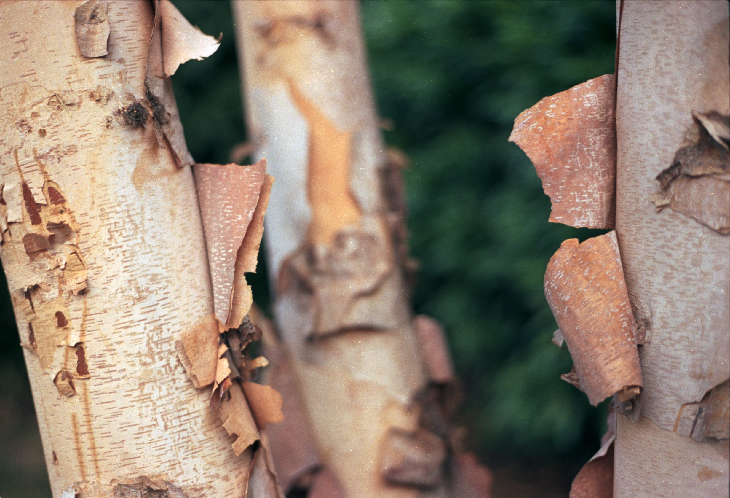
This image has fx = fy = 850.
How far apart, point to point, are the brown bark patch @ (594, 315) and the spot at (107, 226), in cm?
about 24.5cm
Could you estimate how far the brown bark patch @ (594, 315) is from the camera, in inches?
about 16.8in
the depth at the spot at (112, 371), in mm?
about 420mm
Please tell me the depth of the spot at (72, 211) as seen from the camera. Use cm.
about 41.9cm
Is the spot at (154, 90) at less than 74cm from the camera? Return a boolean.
true
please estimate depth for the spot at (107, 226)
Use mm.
about 418mm
